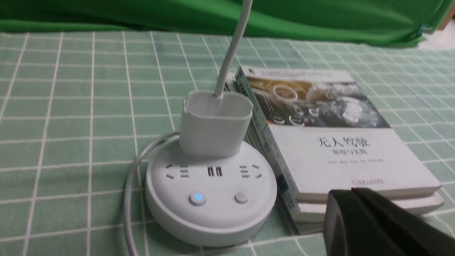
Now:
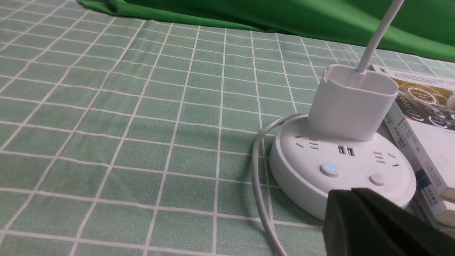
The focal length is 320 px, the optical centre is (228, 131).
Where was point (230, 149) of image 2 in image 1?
[103, 188]
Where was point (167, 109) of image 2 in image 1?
[26, 153]
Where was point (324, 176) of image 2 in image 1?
[192, 207]
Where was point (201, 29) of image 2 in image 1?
[64, 37]
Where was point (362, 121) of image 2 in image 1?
[225, 142]
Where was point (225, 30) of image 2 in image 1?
[93, 35]
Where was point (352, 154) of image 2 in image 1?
[221, 174]
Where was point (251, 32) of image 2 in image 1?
[123, 34]
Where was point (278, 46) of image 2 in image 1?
[153, 48]
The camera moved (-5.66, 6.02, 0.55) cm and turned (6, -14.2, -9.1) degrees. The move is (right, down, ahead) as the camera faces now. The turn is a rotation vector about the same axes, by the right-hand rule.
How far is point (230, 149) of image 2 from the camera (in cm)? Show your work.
Same point in image 1: (103, 188)
Lens distortion: small
Without the rotation = (103, 188) rotated by (-6, 14.2, 9.1) degrees = (177, 205)
Parallax in y = 205 - 149 = 56 px
Pixels from centre = 205 - 131 = 74 px
Depth = (focal length * move down - pixels from centre * move ahead) / parallax = (320 * 6.02 - 74 * 0.55) / 56 = (1926.4 - 40.7) / 56 = 1885.7 / 56 = 33.7 cm
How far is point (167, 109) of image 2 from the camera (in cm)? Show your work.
Same point in image 1: (26, 153)
Lens distortion: small
Without the rotation = (26, 153) rotated by (-6, 14.2, 9.1) degrees = (119, 160)
Parallax in y = 160 - 109 = 51 px
Pixels from centre = 160 - 131 = 29 px
Depth = (focal length * move down - pixels from centre * move ahead) / parallax = (320 * 6.02 - 29 * 0.55) / 51 = (1926.4 - 15.95) / 51 = 1910.45 / 51 = 37.5 cm
